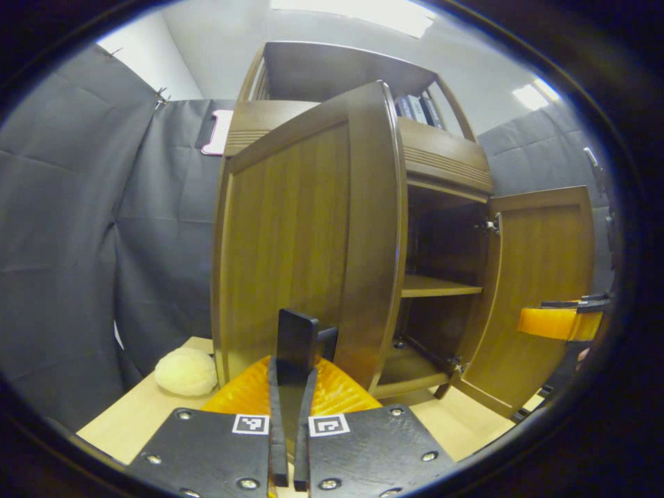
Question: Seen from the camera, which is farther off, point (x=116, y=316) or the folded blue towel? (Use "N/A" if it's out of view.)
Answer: N/A

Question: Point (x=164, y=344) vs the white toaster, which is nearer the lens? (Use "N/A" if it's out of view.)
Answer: N/A

Question: What depth does the camera see the pale ball at? (Use "N/A" if it's out of view.)
Answer: 0.372m

